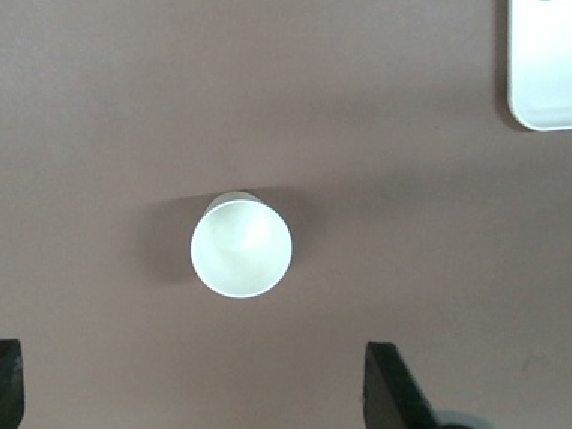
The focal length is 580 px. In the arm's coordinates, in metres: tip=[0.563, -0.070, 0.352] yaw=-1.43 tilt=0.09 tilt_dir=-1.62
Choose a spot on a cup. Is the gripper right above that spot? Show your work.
Cup: pixel (240, 237)
Spot straight below the gripper: (184, 182)
Offset right in the picture ≈ 0.044 m
Offset up in the picture ≈ -0.039 m
Picture right, in the arm's axes = (cos(yaw), sin(yaw)) = (cos(-1.43), sin(-1.43)) = (0.140, -0.990)
Picture up, in the arm's axes = (-sin(yaw), cos(yaw)) = (0.990, 0.140)
Move = offset right × picture right + offset up × picture up = 0.044 × (0.140, -0.990) + (-0.039) × (0.990, 0.140) = (-0.032, -0.049) m
Target = tip + move = (0.563, -0.070) + (-0.032, -0.049) = (0.531, -0.119) m
Length of the move = √((-0.032)² + (-0.049)²) = 0.059 m
Lined up (within 0.02 m)? 0.059 ≥ 0.02, so no
